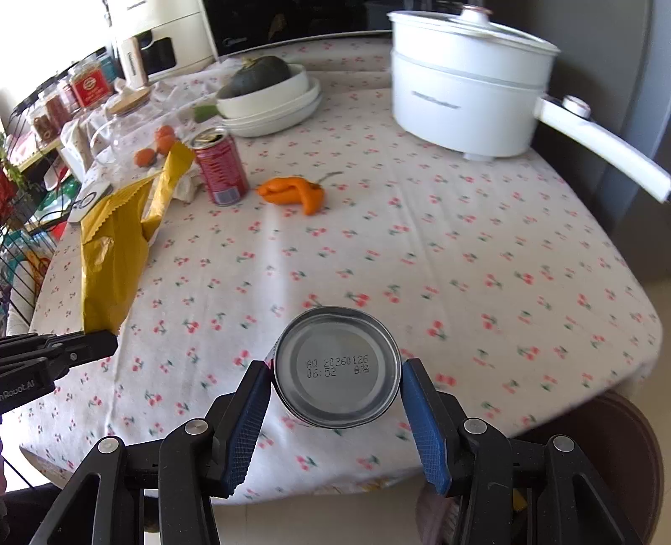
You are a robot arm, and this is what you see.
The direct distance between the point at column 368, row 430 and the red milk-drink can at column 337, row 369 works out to 9.5 centimetres.
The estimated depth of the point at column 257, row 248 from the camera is 29.7 centimetres.
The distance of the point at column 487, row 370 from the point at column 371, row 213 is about 19.1 centimetres.
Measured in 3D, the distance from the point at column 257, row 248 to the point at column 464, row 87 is 29.7 centimetres.
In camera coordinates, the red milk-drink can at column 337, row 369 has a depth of 11.0 centimetres.
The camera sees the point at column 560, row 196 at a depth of 28.1 centimetres.
